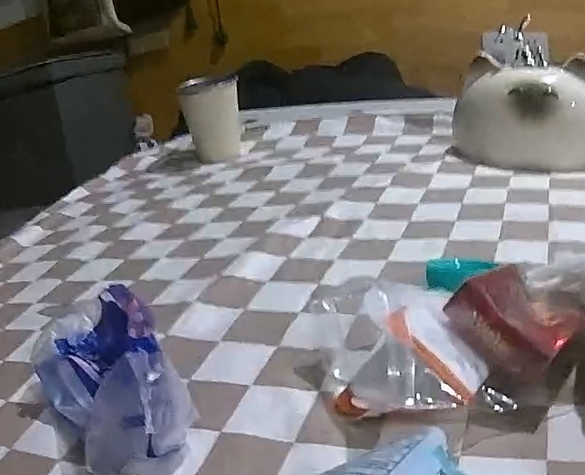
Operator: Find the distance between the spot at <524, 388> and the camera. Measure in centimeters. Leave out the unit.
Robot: 28.0
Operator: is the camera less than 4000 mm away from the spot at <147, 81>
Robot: yep
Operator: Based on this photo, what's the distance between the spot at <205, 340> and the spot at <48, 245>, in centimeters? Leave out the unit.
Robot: 30.3
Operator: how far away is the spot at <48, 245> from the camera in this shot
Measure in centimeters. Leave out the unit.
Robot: 59.6
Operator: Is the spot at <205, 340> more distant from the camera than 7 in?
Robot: yep
